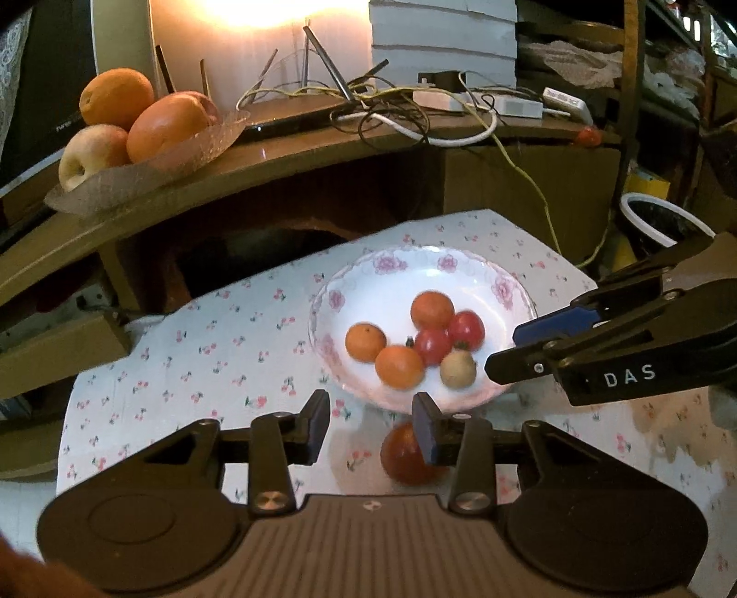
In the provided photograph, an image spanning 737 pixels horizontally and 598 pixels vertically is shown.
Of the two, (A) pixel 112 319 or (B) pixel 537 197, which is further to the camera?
(B) pixel 537 197

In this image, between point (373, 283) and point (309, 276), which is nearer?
point (373, 283)

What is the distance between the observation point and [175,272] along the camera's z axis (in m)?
0.359

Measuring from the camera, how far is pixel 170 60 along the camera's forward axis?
42.3 cm

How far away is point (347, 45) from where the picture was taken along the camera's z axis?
53.1 cm

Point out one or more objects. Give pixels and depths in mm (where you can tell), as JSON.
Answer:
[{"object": "glass dish", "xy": [152, 169]}, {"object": "small tan fruit", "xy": [457, 368], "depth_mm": 229}, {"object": "white-rimmed bin", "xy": [658, 221], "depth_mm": 538}, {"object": "red tomato", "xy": [408, 455], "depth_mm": 182}, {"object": "white flowered plate", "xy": [406, 275], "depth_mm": 329}]

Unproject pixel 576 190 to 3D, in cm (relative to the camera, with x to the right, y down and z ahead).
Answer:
(35.9, -22.4, 49.3)

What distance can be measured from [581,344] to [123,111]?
1.365 ft

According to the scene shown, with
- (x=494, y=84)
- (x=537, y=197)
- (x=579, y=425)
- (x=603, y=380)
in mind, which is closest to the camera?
(x=603, y=380)

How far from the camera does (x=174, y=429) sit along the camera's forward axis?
0.765 ft

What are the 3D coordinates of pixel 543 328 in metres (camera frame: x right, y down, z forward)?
(0.111, 0.006, 0.201)

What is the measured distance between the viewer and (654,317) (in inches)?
3.55

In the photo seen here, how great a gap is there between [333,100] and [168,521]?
526 millimetres

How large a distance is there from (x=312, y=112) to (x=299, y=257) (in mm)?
198

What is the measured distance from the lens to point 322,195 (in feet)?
1.403

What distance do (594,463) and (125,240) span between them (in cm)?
41.2

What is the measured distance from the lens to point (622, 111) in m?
0.456

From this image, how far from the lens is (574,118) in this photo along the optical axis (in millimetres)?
537
